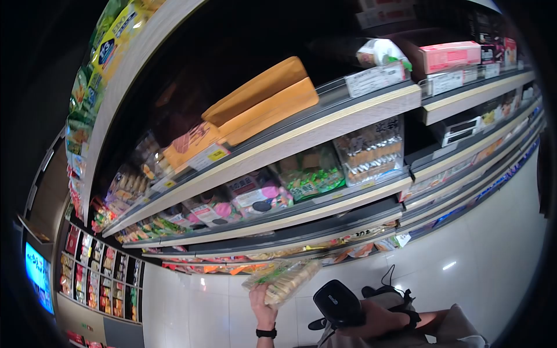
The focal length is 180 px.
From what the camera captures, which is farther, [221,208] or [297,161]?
[221,208]

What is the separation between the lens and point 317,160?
0.402 metres

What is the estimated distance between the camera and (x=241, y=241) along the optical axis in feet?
2.747

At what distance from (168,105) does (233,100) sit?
0.186 metres

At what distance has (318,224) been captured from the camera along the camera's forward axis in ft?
2.395

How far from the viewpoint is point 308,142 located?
0.265 meters

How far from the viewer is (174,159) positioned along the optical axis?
349 millimetres

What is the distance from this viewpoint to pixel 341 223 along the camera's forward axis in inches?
27.11

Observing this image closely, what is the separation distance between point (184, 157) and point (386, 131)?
16.68 inches

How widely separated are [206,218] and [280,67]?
19.67 inches

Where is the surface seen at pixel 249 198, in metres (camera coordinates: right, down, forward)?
(-0.085, 0.069, 0.473)

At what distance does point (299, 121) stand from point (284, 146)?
4.8 cm

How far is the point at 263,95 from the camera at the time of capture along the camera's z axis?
0.255 metres

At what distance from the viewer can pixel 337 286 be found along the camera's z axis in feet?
0.865

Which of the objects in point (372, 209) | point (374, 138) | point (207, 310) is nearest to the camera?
point (374, 138)

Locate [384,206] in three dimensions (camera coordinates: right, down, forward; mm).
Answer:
(416, 136, 624)

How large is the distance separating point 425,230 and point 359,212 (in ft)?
2.594

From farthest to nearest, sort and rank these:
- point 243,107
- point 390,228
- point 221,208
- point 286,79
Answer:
point 390,228 → point 221,208 → point 243,107 → point 286,79

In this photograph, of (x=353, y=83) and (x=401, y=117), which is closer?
(x=353, y=83)

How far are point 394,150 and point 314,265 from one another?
39.3 cm

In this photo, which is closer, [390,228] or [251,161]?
[251,161]

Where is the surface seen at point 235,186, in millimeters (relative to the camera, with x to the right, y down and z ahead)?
(-120, 35, 461)

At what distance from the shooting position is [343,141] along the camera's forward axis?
1.094 feet
